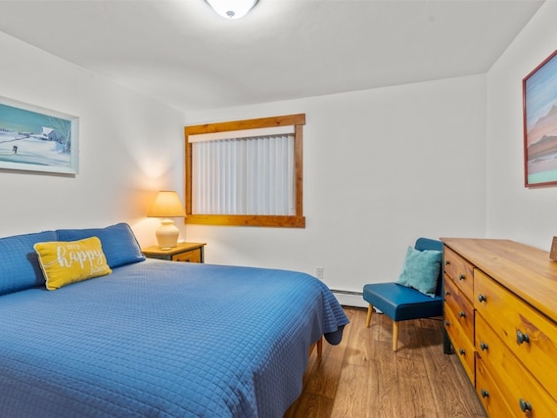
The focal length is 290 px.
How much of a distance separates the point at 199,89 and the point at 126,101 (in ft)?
2.50

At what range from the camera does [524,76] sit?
192 centimetres

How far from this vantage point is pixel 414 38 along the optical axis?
6.89ft

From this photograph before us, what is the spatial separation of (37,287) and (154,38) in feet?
6.18

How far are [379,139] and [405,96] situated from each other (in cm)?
49

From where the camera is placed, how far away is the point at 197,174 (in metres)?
3.90

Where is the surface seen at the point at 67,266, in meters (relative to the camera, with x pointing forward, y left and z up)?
(1.89, 1.39, -0.38)

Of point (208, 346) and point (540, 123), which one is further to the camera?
point (540, 123)

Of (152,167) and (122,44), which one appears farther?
(152,167)

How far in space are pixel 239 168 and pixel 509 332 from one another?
3062 mm

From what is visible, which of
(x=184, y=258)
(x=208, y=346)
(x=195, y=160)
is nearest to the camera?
(x=208, y=346)

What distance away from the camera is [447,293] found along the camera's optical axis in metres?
2.09

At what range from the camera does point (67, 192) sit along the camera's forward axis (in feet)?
8.12

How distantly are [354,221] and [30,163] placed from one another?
9.62 ft

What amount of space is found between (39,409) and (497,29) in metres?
3.20

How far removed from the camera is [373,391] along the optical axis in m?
1.80

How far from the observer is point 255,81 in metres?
2.87

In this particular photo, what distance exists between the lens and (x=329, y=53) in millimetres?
2321

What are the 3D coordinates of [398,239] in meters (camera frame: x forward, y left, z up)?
(3.00, -1.26, -0.32)

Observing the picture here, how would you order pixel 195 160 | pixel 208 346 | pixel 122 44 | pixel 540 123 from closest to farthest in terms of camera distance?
pixel 208 346
pixel 540 123
pixel 122 44
pixel 195 160

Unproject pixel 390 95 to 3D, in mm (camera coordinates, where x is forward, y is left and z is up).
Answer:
(2981, -1166, 1186)

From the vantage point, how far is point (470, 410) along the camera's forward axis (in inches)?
63.6
